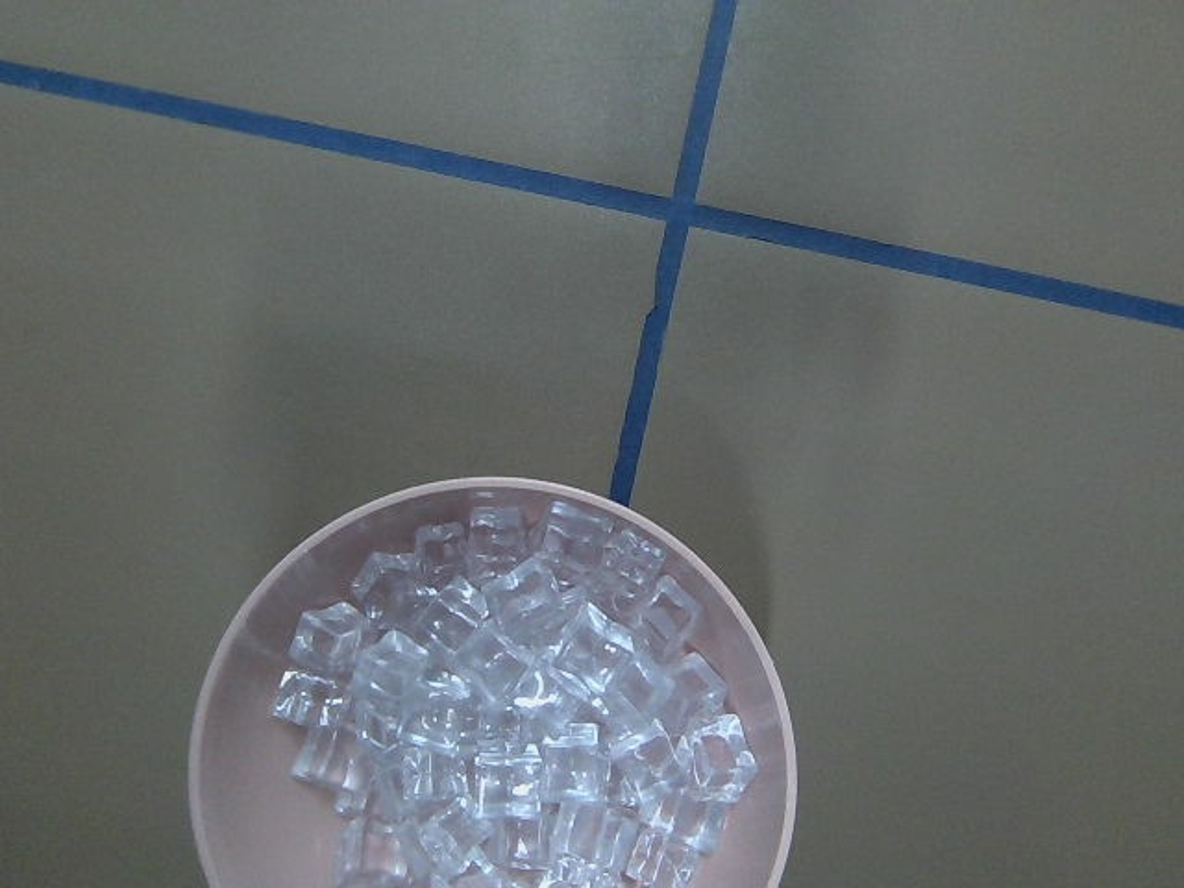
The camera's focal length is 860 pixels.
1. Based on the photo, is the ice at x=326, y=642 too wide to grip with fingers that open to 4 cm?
No
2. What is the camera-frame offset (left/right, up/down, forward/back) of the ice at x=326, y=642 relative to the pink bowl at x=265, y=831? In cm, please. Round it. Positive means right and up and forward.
2, 7, 1
